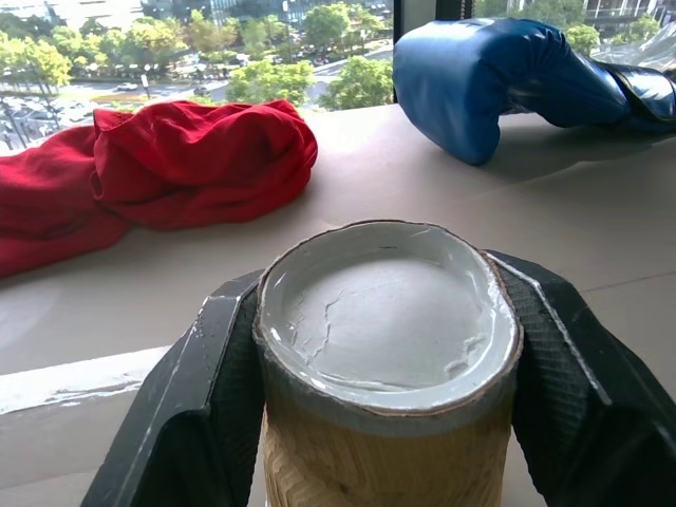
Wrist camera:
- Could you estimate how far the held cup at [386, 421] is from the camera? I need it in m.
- 0.061 m.
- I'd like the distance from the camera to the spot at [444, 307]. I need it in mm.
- 77 mm.
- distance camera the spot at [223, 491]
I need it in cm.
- 6.5 cm.
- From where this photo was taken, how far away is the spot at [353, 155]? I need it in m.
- 0.397 m.
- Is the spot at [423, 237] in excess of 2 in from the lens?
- Yes.
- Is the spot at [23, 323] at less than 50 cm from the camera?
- Yes.
